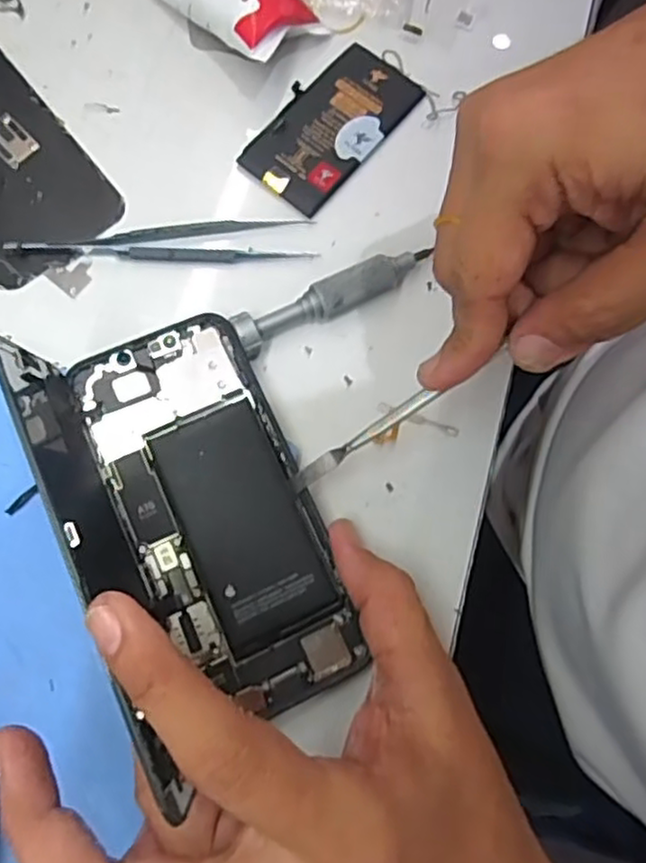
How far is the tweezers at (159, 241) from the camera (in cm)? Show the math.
Opposite edges: (2, 249), (308, 249)
Real size across the line of sight ≈ 13.4 cm
Size in pixels = 308 - 2 = 306 px
Focal length ≈ 700 px
Distance = focal length × real size / size in pixels = 700 × 13.4 / 306 = 30.7 cm
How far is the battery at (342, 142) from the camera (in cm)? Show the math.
Opposite edges: (389, 63), (270, 192)
Real size across the line of sight ≈ 8.1 cm
Size in pixels = √((389 - 270)² + (192 - 63)²) = 176 px
Distance = focal length × real size / size in pixels = 700 × 8.1 / 176 = 32.2 cm
